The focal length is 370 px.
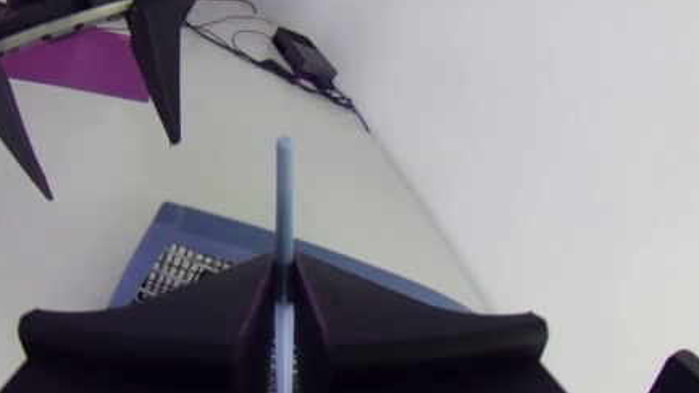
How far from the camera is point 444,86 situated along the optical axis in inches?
30.92

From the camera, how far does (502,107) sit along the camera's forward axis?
0.68 m

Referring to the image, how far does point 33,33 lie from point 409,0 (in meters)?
0.92

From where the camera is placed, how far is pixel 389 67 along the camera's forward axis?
910 millimetres

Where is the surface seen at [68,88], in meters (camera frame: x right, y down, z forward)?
(-0.413, -0.156, 0.411)

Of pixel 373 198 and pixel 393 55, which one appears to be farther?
pixel 393 55

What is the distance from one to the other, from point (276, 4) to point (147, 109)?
3.736 ft

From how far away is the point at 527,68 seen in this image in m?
0.64

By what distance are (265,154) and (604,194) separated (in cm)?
59.2

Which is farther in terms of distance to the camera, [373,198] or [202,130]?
[373,198]

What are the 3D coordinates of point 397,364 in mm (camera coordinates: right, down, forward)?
(7, 21, 42)

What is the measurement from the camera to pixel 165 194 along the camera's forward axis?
40.7 cm

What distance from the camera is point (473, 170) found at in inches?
28.54

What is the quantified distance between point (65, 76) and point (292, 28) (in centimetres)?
100.3

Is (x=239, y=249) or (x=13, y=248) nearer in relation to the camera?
(x=239, y=249)

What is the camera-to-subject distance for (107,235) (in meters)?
0.32

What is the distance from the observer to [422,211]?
0.79m

